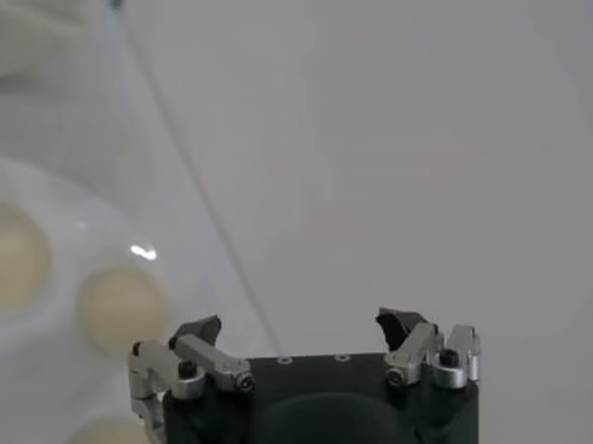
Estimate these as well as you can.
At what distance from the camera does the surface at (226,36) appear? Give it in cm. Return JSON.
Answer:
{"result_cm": 56.9}
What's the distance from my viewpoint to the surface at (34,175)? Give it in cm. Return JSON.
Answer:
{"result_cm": 34.3}
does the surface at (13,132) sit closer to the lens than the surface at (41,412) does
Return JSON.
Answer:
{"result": false}
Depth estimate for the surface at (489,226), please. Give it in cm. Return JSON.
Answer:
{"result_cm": 46.5}
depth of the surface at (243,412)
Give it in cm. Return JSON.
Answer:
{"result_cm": 13.1}
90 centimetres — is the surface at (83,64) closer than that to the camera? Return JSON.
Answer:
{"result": true}
